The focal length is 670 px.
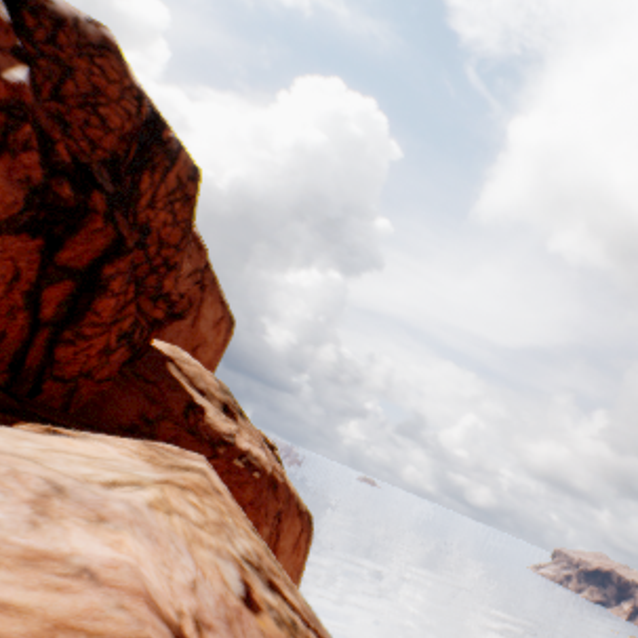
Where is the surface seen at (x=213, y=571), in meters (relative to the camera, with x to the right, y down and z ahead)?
(-1.04, 2.74, 7.50)

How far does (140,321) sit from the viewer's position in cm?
1841

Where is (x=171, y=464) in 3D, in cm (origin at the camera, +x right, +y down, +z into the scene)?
(-187, 202, 972)

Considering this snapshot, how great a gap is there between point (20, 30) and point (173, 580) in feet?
39.4

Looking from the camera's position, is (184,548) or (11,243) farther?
(11,243)

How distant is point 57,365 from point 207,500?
26.3 ft

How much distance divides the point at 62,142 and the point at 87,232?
1.73 meters

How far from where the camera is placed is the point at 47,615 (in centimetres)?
518

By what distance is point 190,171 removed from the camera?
19.7m

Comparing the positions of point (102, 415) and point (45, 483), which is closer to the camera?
point (45, 483)

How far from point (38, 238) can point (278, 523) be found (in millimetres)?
15981

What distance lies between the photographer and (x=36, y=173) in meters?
13.5

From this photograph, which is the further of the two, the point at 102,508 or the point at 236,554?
the point at 236,554

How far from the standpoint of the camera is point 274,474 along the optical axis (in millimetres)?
23949

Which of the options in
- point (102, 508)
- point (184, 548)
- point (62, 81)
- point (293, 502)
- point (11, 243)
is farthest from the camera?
point (293, 502)

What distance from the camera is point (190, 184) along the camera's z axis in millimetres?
19854

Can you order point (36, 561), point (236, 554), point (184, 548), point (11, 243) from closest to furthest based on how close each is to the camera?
point (36, 561) → point (184, 548) → point (236, 554) → point (11, 243)

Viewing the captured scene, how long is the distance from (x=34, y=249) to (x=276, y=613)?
29.2ft

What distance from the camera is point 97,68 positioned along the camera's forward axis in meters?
16.1

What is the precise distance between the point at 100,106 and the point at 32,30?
168cm

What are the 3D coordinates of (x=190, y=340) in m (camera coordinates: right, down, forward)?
(-6.43, 1.30, 38.93)

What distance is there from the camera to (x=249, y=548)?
8.92m

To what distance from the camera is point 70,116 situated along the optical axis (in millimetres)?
14946
